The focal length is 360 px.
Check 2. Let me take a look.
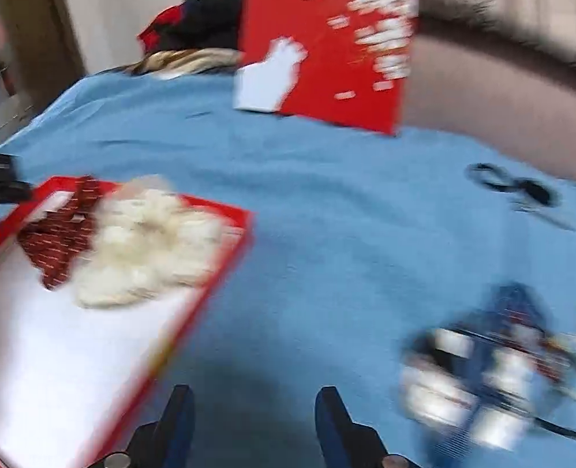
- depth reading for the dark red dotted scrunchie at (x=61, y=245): 255 mm
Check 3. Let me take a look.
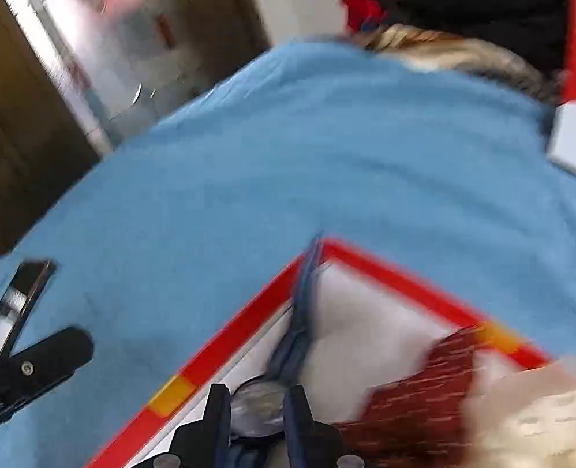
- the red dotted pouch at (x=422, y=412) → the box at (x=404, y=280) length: 83 mm
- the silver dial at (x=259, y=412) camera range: 155 mm
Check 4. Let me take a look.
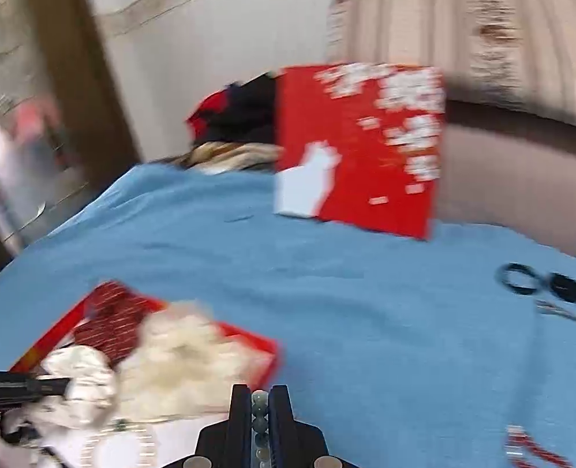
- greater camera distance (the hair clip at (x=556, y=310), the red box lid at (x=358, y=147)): The red box lid
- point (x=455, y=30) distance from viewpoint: 417 mm
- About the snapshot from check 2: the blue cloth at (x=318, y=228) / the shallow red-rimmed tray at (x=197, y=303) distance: 126 mm
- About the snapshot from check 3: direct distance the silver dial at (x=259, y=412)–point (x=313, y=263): 95 mm
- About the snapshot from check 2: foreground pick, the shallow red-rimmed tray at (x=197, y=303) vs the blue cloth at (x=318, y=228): The shallow red-rimmed tray
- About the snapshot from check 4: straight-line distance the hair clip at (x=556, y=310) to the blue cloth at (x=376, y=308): 213 mm
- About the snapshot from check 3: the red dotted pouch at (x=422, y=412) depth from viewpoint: 113 mm
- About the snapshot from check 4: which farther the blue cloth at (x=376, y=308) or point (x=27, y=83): Point (x=27, y=83)
